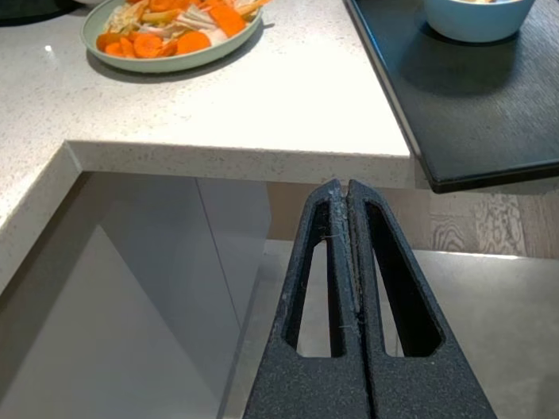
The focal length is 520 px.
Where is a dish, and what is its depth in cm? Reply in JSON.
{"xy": [167, 26], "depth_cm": 56.1}
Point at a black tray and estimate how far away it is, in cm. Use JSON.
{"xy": [555, 101], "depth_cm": 44.5}
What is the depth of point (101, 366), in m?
0.575
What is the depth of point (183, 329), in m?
0.807
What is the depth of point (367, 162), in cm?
42.6
